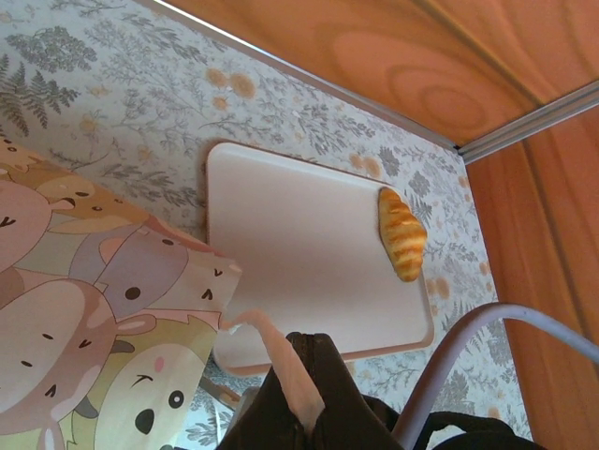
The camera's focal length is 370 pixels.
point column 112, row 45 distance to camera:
16.0 inches
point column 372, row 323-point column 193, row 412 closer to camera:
point column 193, row 412
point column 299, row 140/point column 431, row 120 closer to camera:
point column 299, row 140
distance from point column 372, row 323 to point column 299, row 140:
11.3 inches
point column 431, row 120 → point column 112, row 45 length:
25.8 inches
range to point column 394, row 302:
22.0 inches
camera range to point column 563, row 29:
23.6 inches
